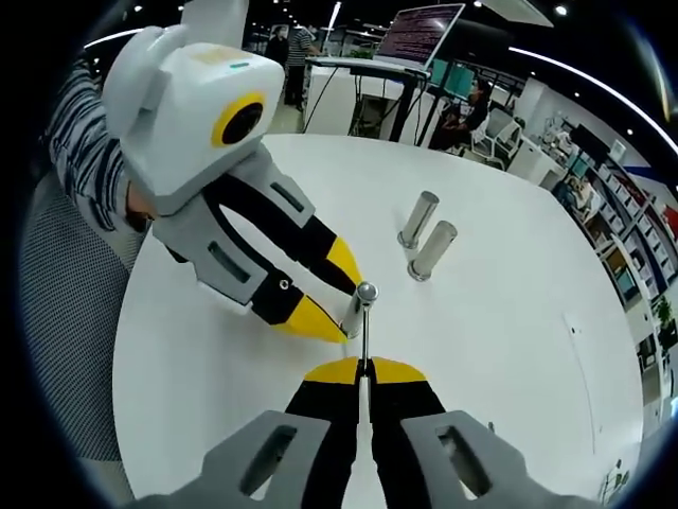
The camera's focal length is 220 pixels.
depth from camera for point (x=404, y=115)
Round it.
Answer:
24 inches
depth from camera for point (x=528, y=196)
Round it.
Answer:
19 inches
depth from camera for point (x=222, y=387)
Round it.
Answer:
5 inches
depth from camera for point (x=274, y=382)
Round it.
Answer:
5 inches
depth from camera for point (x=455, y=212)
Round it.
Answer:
12 inches
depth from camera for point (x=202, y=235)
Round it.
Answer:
4 inches
